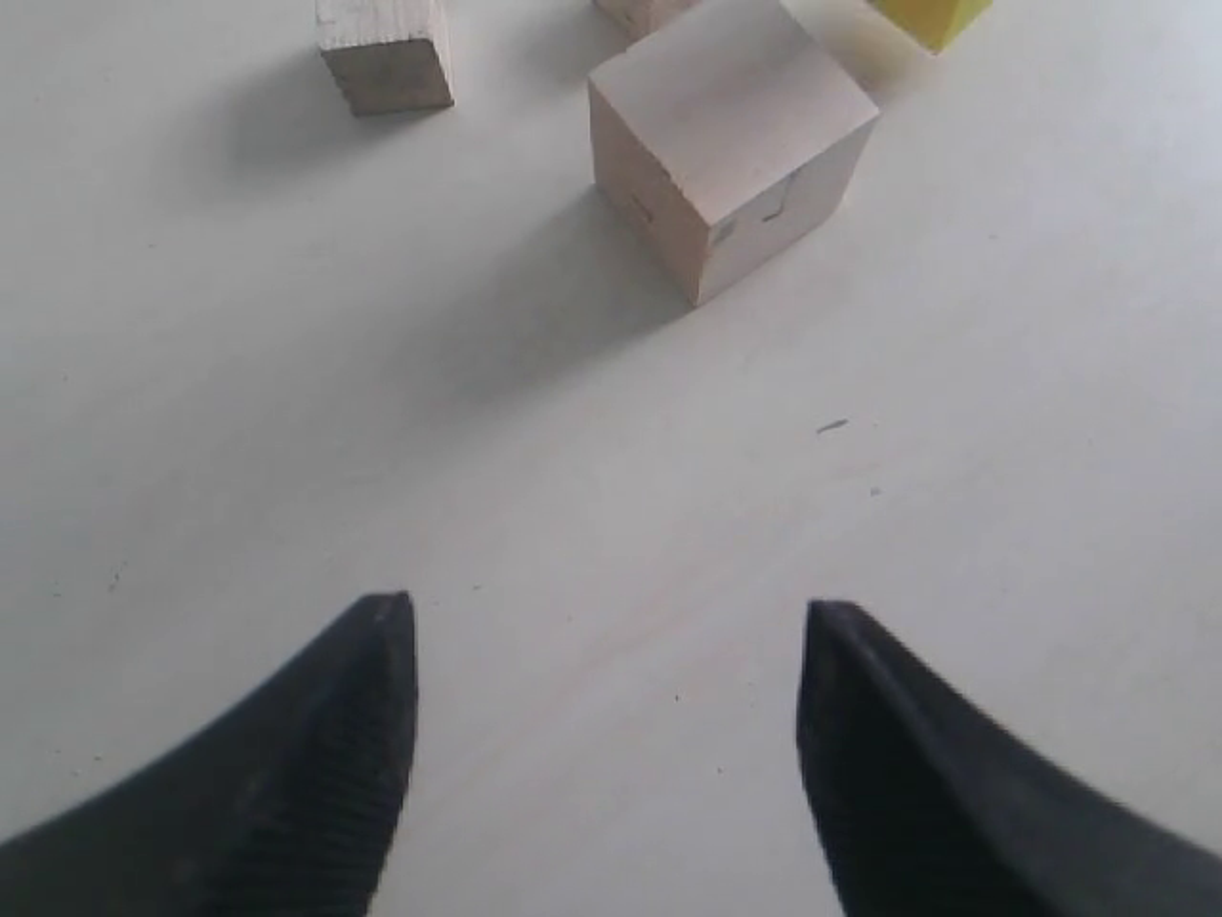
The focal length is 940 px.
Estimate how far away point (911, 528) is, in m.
0.390
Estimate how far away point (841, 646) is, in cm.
10.3
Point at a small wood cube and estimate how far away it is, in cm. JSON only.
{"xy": [732, 128], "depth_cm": 34.9}
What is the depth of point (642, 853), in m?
0.360
